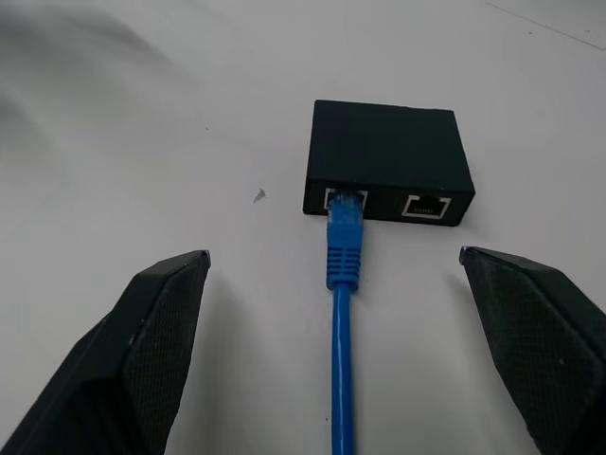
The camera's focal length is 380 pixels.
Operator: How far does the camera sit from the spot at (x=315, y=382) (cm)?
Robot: ~9.4 cm.
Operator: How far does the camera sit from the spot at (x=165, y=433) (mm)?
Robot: ~71 mm.
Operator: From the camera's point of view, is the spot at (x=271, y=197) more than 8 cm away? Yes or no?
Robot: Yes.
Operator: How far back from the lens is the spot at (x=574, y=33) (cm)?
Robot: ~21.4 cm.
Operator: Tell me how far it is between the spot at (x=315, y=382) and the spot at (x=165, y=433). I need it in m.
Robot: ~0.038 m.
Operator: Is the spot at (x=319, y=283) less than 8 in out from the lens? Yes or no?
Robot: Yes.
